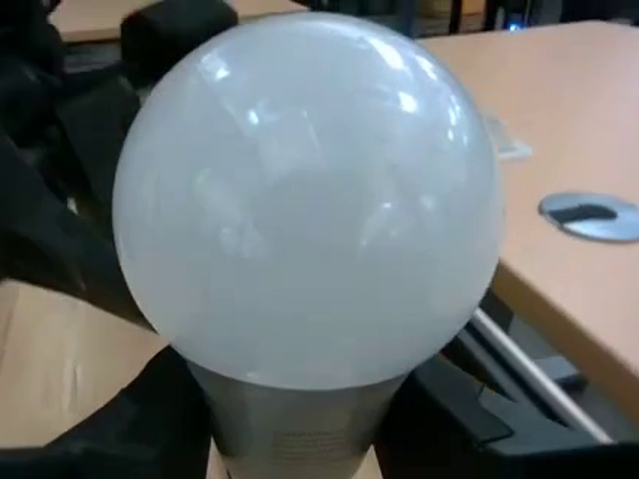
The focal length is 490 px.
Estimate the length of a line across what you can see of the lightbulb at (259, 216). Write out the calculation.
True size ≈ 5.0 cm
Edges: (133, 126), (440, 346)
Size in the image = √((440 - 133)² + (346 - 126)²) = 378 px
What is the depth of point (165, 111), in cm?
6.1
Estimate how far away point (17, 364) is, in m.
0.28
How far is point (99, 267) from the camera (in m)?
0.14
